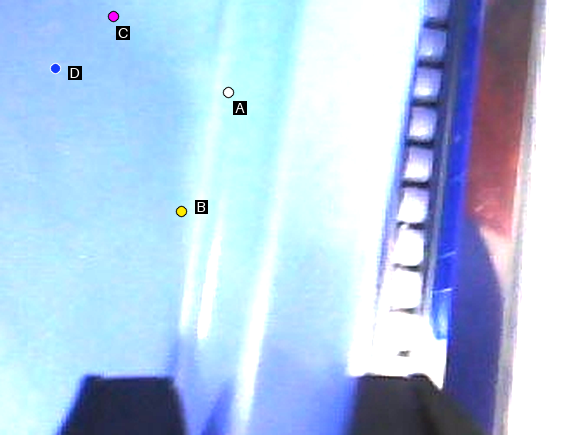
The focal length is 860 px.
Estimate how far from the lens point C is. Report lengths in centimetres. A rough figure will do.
22
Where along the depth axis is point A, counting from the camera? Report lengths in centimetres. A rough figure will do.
21
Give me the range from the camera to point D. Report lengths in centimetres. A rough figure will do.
21
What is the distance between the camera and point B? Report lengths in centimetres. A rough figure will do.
21
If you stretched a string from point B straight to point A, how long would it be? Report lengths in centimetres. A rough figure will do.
3
